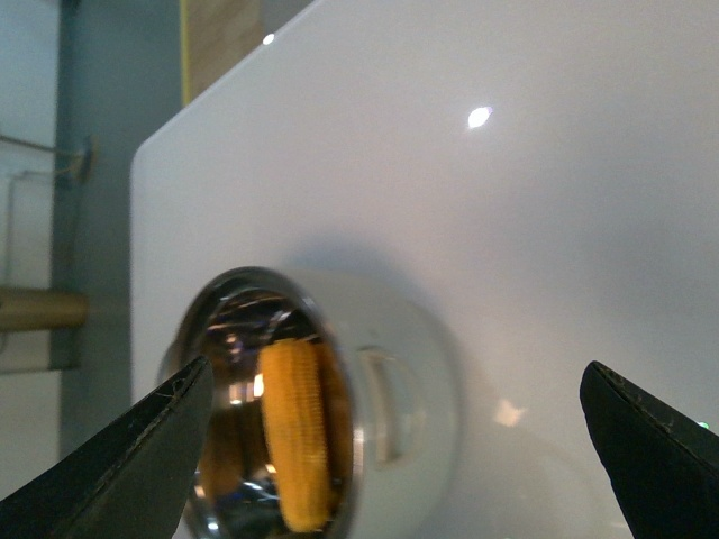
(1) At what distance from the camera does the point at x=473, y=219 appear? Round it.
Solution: 39 centimetres
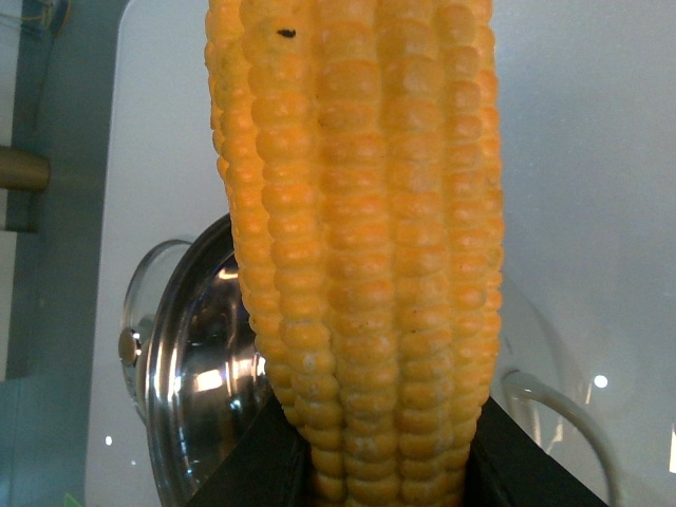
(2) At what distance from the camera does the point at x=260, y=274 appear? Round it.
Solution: 6 centimetres
